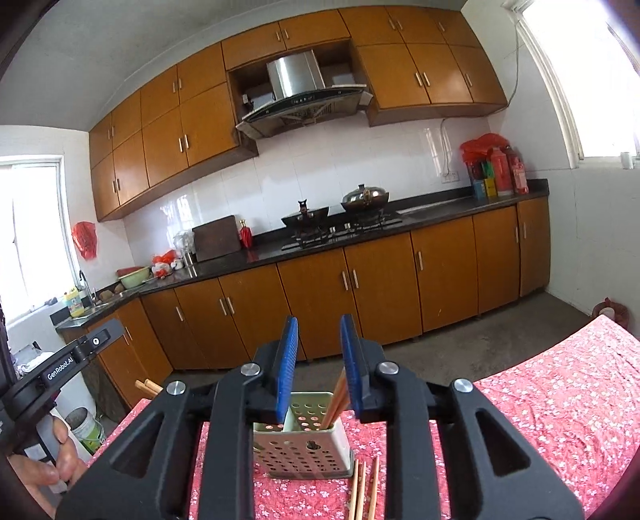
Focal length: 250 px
how far is it point <266, 192> to point <417, 240>
Answer in metres.
=> 1.19 m
the depth at point <503, 260> (metres)?
=> 1.29 m
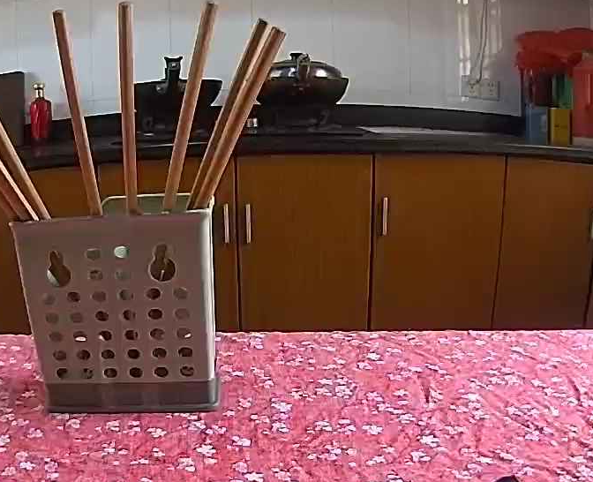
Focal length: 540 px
how far is it point <61, 194> to point <97, 463>
Answer in metres.
=> 1.27 m
the depth at point <564, 418> (metres)?
=> 0.36 m
